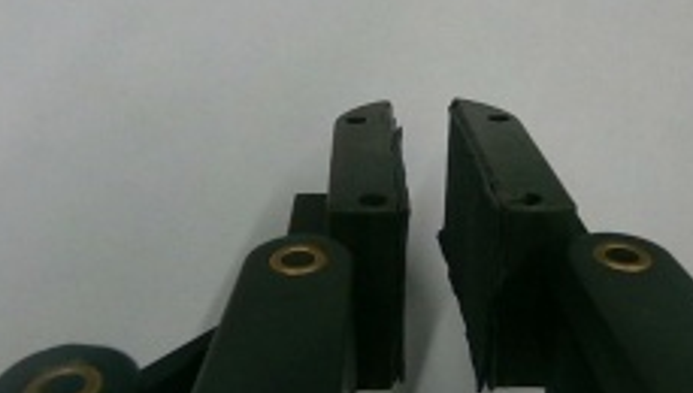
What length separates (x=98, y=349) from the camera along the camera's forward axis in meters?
0.06

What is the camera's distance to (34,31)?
0.14m

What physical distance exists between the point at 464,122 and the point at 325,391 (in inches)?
2.12

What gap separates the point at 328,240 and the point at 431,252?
0.04 meters

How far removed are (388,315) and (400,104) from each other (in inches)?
2.57

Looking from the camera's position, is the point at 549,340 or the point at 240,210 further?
the point at 240,210

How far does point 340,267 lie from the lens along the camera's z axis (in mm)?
72

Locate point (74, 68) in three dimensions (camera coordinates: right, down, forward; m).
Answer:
(-0.055, -0.026, 0.134)

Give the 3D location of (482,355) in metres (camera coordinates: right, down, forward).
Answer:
(0.017, 0.020, 0.083)

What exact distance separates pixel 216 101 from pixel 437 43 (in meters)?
0.05

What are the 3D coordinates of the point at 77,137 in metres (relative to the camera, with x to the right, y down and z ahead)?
(-0.051, -0.011, 0.127)

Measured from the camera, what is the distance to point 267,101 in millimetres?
133

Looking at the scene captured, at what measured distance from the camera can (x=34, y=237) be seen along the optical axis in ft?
0.38

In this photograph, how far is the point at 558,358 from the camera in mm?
76

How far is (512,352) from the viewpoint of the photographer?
81mm

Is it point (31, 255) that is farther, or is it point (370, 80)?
point (370, 80)

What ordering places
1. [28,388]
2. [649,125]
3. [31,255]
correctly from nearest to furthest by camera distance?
[28,388] < [31,255] < [649,125]

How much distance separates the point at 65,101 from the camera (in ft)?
0.43

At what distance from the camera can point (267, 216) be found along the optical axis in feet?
0.40

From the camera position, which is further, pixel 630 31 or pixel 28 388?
pixel 630 31

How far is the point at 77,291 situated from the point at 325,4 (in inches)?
3.13

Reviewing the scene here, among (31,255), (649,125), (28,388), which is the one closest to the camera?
(28,388)

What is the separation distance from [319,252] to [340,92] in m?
0.07
